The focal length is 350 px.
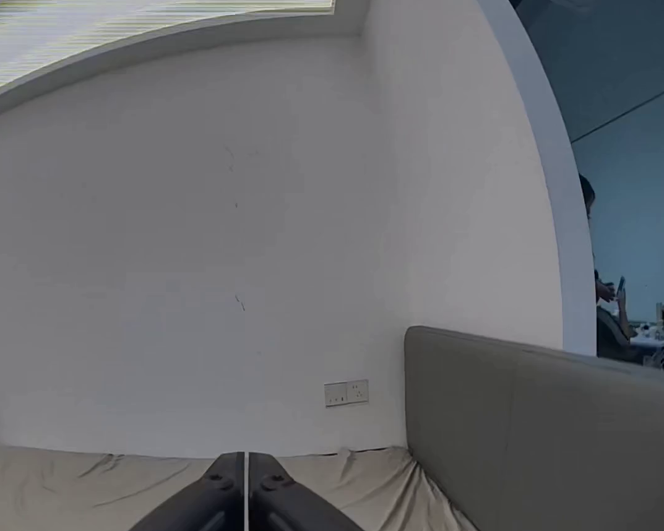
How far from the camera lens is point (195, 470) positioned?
1130mm

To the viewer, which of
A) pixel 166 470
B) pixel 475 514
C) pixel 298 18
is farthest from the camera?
pixel 298 18

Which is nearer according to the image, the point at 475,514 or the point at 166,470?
the point at 475,514

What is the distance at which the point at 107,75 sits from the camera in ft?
4.503

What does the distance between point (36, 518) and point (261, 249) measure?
50.75 inches

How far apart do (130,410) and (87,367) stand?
10.90 inches

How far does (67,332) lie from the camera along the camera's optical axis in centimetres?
120.6

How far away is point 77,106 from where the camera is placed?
4.372ft

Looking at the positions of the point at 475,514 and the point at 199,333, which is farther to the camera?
the point at 199,333

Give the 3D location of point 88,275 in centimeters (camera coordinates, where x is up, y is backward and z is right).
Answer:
(-1.8, -125.1, -103.0)

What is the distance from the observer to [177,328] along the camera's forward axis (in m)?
1.286

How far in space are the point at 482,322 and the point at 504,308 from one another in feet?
0.375

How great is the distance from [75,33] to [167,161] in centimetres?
93.1

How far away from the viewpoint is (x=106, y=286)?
125.9cm

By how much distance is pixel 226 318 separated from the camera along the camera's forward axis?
1.319 metres

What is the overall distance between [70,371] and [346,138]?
1.588 meters

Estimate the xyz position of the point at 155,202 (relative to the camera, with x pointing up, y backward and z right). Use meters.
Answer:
(0.282, -1.331, -0.719)

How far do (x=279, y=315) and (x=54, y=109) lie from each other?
1.567m

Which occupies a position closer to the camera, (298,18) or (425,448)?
(425,448)

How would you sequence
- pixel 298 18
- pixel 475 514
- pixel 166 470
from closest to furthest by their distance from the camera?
pixel 475 514 → pixel 166 470 → pixel 298 18

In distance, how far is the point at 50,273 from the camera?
1223 mm

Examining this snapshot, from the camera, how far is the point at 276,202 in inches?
55.12

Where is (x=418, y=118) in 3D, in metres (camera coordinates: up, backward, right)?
(0.512, -1.172, 0.320)
